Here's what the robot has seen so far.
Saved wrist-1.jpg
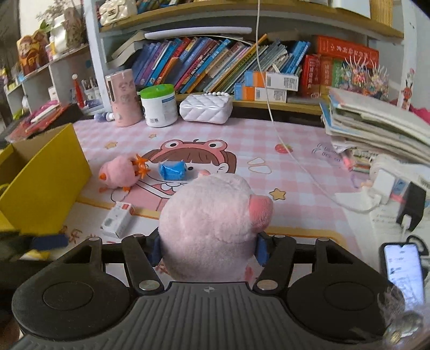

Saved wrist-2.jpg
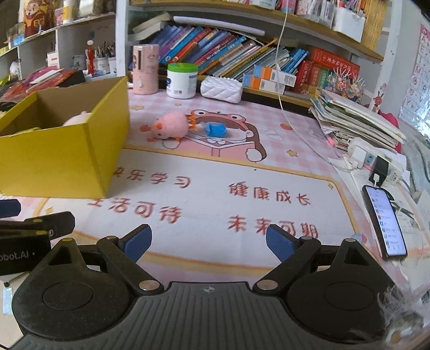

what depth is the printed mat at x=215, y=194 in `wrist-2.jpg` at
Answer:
Close to 295 millimeters.
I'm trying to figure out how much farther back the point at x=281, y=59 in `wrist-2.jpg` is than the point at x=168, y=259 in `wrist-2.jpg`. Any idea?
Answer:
375 millimeters.
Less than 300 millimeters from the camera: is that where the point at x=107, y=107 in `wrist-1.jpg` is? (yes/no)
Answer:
No
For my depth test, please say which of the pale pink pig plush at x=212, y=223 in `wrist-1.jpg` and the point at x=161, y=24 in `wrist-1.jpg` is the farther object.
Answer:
I'd go with the point at x=161, y=24 in `wrist-1.jpg`.
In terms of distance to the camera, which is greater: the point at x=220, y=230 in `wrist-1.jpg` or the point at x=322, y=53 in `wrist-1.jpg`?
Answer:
The point at x=322, y=53 in `wrist-1.jpg` is deeper.
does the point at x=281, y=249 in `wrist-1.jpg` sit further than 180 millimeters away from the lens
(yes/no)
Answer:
No
